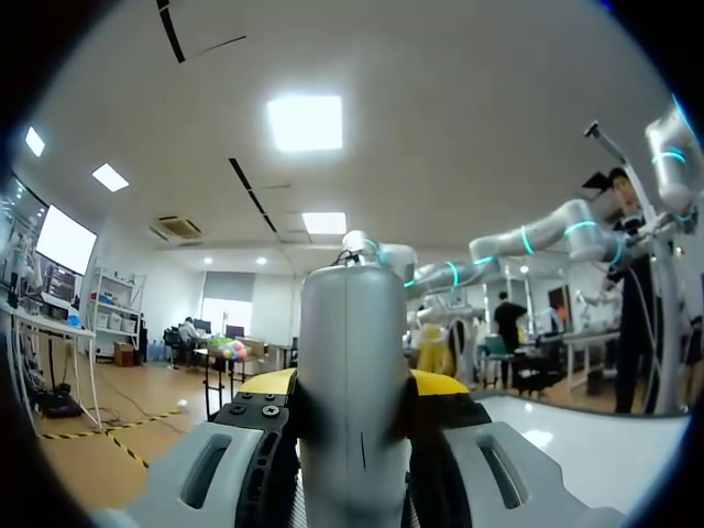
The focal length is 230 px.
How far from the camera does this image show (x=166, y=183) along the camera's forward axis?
2.069 meters

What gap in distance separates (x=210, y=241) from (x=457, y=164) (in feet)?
14.228

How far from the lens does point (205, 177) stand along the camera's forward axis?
7.089 feet

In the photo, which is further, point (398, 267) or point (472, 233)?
point (472, 233)

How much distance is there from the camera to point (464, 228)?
3414 millimetres

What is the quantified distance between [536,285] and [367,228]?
4166 millimetres

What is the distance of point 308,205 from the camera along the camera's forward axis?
9.723ft

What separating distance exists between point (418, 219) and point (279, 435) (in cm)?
344.5

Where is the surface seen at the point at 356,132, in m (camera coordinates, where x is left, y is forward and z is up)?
(0.007, 1.820, 1.253)

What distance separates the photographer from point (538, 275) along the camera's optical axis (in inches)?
170.30

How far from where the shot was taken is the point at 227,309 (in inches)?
183.07

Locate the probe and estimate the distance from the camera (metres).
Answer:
(354, 364), 0.080 metres

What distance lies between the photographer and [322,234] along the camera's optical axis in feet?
12.470

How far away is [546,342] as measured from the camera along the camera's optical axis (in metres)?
2.308

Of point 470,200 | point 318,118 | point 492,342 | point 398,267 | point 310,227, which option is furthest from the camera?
point 310,227

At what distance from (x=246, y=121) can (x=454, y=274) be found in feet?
6.662

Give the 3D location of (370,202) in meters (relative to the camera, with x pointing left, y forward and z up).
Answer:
(-0.160, 2.919, 0.897)

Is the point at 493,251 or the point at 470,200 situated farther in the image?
the point at 470,200
